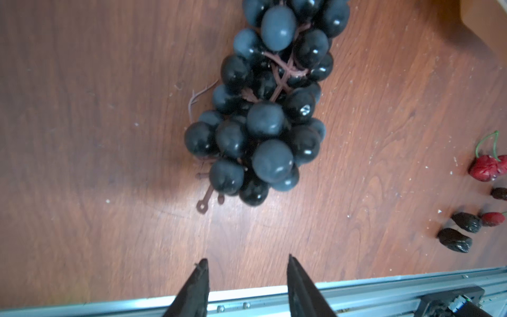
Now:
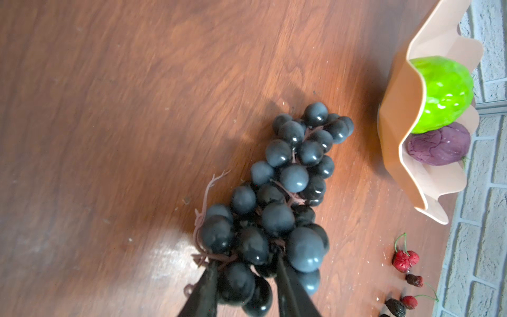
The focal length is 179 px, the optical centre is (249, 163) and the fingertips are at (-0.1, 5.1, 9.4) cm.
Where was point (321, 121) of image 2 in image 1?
out of view
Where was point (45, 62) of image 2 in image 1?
out of view
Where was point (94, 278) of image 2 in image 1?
[117, 157]
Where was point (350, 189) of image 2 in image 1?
[399, 69]
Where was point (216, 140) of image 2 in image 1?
[196, 12]
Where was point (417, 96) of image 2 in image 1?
out of view
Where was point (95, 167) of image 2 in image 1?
[85, 53]
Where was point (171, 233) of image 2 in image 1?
[172, 120]
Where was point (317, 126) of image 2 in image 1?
out of view
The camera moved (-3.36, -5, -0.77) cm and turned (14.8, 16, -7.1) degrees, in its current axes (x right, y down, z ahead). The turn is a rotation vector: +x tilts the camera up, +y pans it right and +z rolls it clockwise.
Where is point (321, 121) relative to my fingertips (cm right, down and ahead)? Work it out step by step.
In image 1: out of view, so can't triangulate
Depth by eye ≈ 14.1 cm
Right of the camera ≈ 5.7 cm
Down from the camera ≈ -3.1 cm
From the fingertips = (right, down, depth) − fingertips = (5.7, -3.1, 14.1) − (-0.1, 5.1, 9.4) = (5.8, -8.2, 4.7) cm
Between the fingers? no
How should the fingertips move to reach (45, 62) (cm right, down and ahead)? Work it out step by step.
In image 1: out of view, so can't triangulate
Depth by eye ≈ 8.3 cm
Right of the camera ≈ -9.5 cm
Down from the camera ≈ -4.4 cm
From the fingertips = (right, down, depth) − fingertips = (-9.5, -4.4, 8.3) − (-0.1, 5.1, 9.4) = (-9.4, -9.5, -1.1) cm
Between the fingers? no
